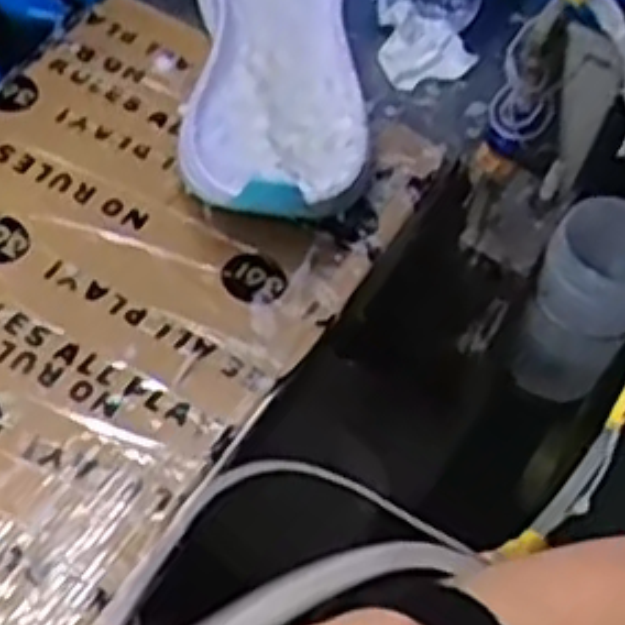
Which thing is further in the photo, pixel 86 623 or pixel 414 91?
pixel 414 91

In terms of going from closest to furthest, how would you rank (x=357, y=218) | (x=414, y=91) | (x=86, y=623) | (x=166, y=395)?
(x=86, y=623) → (x=166, y=395) → (x=357, y=218) → (x=414, y=91)

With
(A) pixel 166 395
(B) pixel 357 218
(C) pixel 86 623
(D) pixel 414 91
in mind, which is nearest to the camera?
(C) pixel 86 623

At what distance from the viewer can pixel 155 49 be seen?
0.769m

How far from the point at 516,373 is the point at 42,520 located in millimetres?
436

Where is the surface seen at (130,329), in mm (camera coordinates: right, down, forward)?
(-92, 9, 622)

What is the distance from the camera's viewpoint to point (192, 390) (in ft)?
1.974

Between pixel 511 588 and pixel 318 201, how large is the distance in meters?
0.326

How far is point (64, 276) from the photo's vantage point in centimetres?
63.5

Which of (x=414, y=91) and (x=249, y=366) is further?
(x=414, y=91)

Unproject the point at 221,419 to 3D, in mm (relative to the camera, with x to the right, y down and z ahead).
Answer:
(-44, 52, 592)

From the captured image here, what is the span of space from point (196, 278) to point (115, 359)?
0.227 feet

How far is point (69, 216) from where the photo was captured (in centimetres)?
66.1

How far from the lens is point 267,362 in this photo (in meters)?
0.621

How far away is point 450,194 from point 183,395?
241 mm

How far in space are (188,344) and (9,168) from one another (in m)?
0.154

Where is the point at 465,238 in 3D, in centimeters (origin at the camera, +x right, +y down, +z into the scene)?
(9.5, -4.5, 78.8)

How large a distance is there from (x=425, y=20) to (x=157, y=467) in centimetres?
38.3

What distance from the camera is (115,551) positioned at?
537 mm

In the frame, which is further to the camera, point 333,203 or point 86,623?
point 333,203

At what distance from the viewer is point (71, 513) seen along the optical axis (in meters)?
0.545

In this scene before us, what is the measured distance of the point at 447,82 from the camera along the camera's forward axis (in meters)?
0.788

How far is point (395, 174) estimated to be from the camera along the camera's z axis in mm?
724
